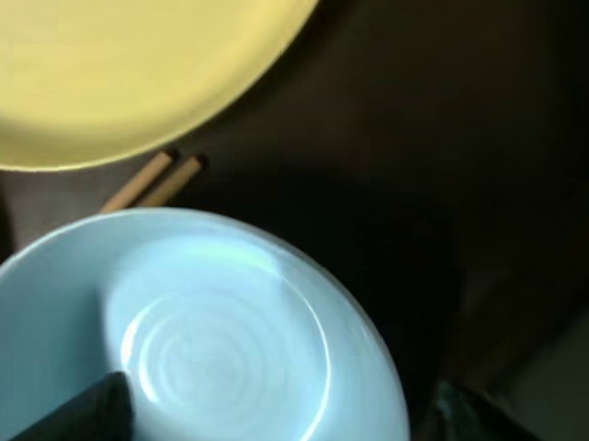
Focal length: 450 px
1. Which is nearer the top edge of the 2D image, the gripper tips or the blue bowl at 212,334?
The blue bowl at 212,334
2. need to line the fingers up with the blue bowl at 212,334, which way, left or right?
Left
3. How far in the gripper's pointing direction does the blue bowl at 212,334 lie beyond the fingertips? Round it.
0.05 m
